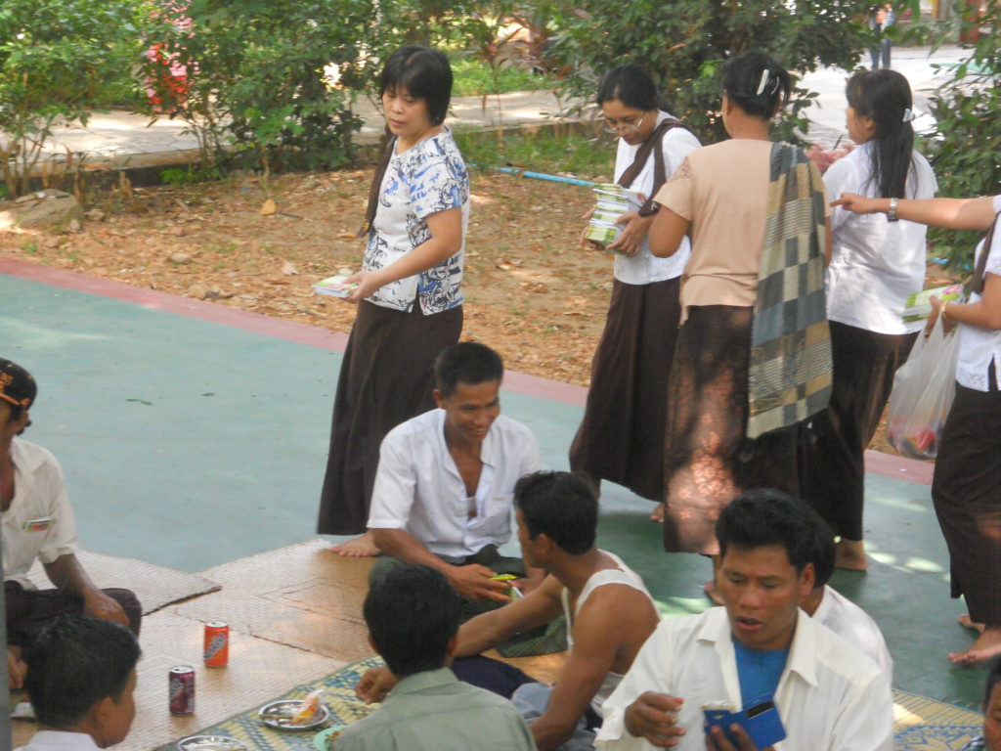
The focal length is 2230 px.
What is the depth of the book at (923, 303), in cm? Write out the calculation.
Endpoints: (902, 312), (963, 292)
Actual span ≈ 17.4 cm
Apparent span = √((963 − 902)² + (312 − 292)²) = 64 px
Distance = focal length × actual span / apparent span = 2230 × 17.4 / 64 = 606.3 cm
